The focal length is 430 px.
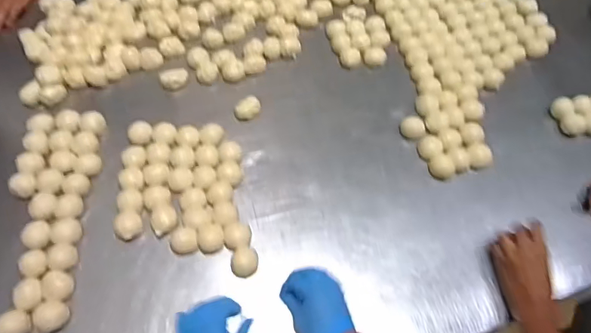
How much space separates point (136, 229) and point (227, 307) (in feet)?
0.67

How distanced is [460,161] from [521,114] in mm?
203

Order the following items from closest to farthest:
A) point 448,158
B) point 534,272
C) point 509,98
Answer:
point 534,272
point 448,158
point 509,98

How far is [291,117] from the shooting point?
2.754ft

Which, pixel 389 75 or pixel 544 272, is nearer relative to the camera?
pixel 544 272

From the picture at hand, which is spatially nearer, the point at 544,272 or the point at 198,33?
the point at 544,272

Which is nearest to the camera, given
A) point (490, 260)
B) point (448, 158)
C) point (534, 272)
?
point (534, 272)

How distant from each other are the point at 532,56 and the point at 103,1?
0.95m

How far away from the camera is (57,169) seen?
2.479 feet

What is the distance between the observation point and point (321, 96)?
2.851 ft

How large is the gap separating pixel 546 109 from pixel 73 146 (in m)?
0.90

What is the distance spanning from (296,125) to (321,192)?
0.487 ft

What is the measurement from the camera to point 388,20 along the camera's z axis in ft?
3.19

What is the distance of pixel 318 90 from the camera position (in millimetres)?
876

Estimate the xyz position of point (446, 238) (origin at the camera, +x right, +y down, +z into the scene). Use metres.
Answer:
(0.252, 0.120, 0.721)

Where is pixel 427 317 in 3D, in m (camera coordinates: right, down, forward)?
(0.200, 0.229, 0.656)

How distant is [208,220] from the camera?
2.335ft

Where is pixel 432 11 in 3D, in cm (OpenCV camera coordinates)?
(31.0, -35.1, 98.1)

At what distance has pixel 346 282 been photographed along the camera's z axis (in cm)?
68.8

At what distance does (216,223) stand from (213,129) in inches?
7.40

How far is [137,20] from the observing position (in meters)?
0.95

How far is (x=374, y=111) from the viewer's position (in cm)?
85.7

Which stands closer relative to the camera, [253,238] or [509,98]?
[253,238]
